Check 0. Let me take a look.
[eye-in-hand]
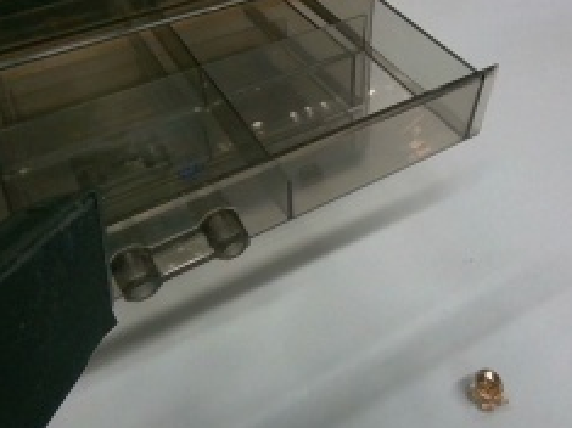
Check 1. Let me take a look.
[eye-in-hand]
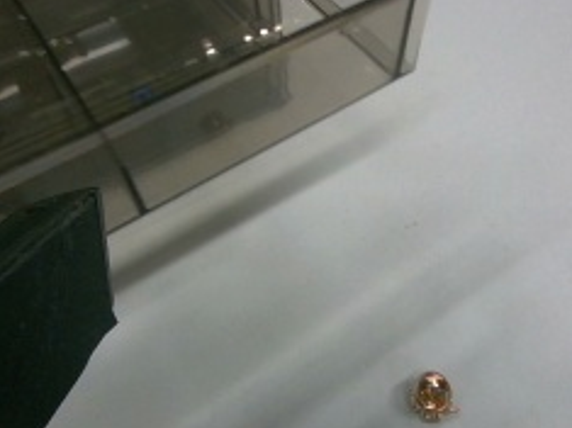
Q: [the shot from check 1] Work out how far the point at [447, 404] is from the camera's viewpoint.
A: 15.7 centimetres
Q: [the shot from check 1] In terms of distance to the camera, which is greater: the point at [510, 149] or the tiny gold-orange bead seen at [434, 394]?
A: the point at [510, 149]
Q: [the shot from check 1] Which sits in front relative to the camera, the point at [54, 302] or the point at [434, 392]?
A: the point at [54, 302]
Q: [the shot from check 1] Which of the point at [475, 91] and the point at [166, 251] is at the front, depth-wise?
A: the point at [166, 251]
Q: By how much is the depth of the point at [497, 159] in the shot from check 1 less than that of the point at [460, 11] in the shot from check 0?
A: 18.1 centimetres
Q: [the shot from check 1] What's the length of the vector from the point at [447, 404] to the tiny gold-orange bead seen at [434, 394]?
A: 0.4 centimetres
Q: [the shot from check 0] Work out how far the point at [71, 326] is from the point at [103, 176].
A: 13.1 centimetres
